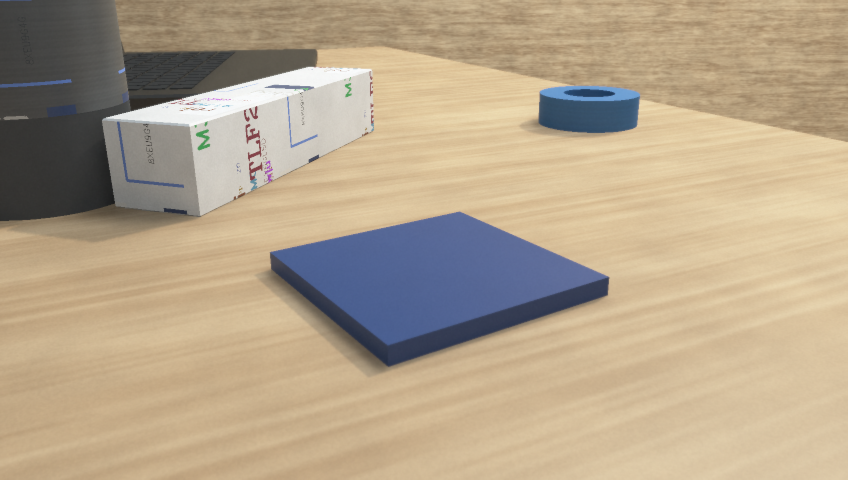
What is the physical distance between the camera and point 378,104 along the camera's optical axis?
539 mm

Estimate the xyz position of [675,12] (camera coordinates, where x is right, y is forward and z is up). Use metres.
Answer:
(0.821, 2.383, 0.742)

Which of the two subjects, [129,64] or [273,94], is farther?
[129,64]

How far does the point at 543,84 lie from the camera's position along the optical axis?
0.63 metres

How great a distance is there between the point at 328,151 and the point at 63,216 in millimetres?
141

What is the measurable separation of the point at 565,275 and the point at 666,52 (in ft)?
7.95

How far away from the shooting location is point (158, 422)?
0.523 ft

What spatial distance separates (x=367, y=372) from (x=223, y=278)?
78 mm

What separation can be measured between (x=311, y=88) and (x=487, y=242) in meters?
0.16

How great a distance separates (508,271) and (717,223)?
0.350 feet

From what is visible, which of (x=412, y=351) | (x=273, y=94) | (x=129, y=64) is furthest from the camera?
(x=129, y=64)

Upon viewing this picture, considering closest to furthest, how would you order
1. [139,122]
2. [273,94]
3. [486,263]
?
[486,263] → [139,122] → [273,94]

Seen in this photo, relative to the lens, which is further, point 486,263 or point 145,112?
point 145,112

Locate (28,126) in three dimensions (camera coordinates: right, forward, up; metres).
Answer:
(-0.152, 0.281, 0.044)

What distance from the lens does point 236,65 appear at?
0.67 m

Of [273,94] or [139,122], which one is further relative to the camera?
[273,94]

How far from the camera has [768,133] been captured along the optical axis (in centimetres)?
43.5

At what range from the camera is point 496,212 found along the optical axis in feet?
0.97

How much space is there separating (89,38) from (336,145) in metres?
0.14

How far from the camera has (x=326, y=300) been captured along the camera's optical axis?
20.6cm

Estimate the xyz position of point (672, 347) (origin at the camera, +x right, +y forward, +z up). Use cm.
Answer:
(6.4, 19.0, -2.8)

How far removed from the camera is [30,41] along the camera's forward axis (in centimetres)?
27.2

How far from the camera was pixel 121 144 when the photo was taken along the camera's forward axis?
0.29m
